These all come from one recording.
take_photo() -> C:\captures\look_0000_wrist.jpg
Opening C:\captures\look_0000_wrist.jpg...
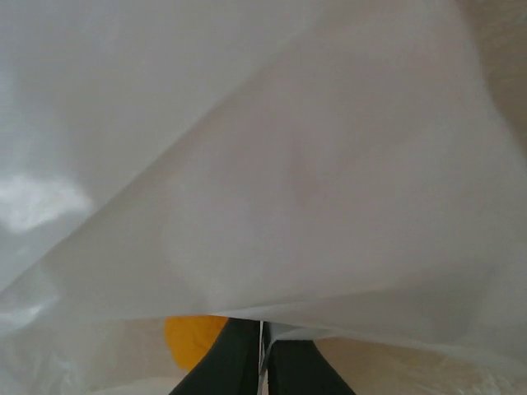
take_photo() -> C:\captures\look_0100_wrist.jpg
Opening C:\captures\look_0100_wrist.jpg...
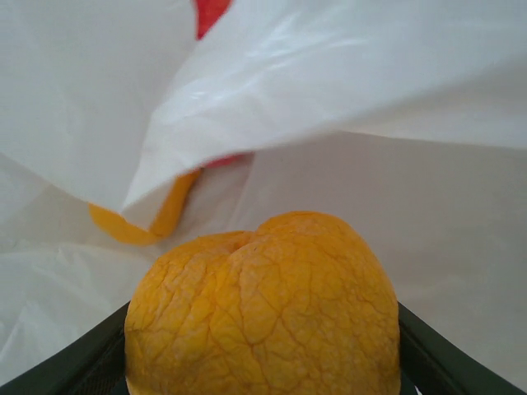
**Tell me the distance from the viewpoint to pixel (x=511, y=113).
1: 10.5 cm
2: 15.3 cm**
2

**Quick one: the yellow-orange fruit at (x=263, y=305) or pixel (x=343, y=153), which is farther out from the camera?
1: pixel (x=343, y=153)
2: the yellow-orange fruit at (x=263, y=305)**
1

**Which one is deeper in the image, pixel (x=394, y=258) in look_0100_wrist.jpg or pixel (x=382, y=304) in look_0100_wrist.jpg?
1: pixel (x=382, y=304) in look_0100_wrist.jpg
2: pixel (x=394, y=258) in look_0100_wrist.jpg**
2

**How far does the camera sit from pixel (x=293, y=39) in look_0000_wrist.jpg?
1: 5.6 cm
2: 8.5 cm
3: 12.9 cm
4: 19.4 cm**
4

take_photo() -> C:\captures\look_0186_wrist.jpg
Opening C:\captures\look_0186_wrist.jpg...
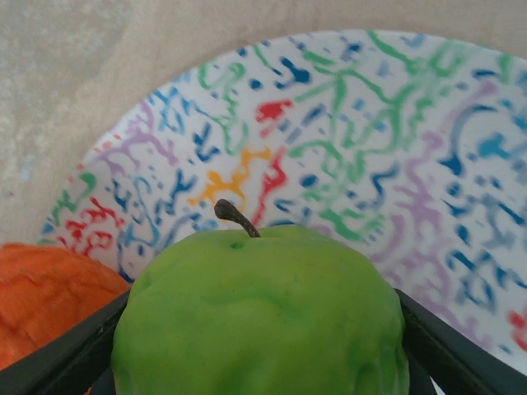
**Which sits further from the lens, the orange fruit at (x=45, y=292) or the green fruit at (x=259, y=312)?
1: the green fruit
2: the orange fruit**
2

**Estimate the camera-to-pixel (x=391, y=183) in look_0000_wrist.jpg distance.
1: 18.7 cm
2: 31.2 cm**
1

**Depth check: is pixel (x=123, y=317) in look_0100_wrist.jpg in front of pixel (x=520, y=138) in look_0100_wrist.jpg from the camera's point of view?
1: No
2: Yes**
2

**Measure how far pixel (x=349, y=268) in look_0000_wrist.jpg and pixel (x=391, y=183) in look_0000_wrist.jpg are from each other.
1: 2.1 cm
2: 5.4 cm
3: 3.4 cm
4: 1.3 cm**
2

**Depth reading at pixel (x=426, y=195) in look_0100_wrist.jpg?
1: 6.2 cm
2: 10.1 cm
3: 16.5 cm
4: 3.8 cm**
3

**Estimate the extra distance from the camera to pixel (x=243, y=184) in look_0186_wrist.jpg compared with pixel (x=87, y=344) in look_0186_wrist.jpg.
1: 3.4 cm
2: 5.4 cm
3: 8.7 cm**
2

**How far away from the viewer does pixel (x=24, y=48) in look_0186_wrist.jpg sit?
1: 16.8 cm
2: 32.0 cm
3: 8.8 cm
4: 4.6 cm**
1

